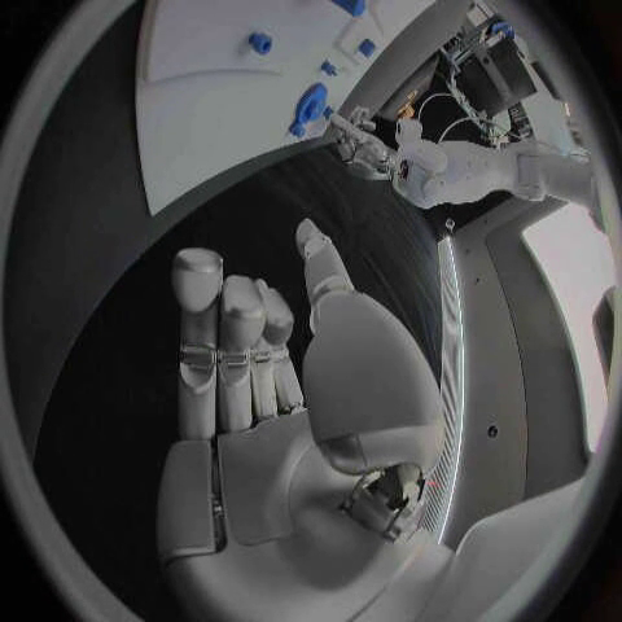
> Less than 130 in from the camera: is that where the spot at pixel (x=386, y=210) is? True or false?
True.
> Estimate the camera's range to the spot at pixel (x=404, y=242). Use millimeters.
1446 mm.
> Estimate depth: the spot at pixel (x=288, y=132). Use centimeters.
23.0 cm.
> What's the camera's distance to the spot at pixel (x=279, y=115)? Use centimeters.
17.8 cm.
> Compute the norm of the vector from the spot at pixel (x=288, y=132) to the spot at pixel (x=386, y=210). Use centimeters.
148.1 cm.
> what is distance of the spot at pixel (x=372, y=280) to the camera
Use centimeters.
96.5 cm.
